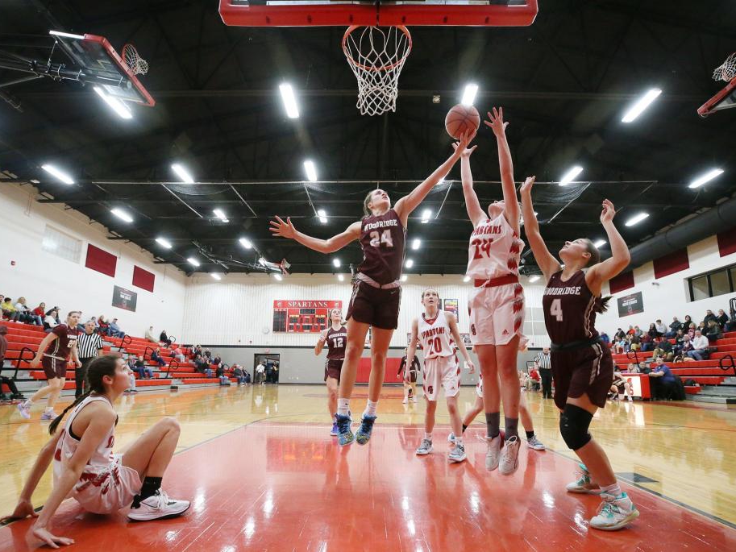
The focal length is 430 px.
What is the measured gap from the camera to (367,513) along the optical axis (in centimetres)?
298

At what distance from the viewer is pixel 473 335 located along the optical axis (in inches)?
149

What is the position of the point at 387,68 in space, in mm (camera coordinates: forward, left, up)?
(5871, -266, 2852)

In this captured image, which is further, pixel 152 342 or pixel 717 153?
pixel 152 342

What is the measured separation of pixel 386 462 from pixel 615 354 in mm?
20934

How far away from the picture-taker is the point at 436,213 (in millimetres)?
17383

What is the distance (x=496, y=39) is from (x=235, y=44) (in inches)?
275

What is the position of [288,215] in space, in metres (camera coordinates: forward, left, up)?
(18.59, 3.43, 2.62)

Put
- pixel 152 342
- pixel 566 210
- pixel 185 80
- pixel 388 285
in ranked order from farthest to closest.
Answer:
pixel 152 342 → pixel 566 210 → pixel 185 80 → pixel 388 285

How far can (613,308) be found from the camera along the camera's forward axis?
85.9 ft

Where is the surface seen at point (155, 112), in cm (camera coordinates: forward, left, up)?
(1346, 665, 514)

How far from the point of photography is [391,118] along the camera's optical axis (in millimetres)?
15576

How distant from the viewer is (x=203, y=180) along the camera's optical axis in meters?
16.1

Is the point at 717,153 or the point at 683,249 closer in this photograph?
the point at 717,153

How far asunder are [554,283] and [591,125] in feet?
42.2

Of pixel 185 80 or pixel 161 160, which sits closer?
pixel 185 80

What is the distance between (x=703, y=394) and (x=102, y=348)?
22570mm

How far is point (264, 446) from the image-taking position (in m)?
5.46

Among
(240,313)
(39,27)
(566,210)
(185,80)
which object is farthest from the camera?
(240,313)

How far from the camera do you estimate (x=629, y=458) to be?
5143mm

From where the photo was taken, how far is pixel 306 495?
3.39m

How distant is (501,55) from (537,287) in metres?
20.3

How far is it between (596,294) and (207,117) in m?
14.4
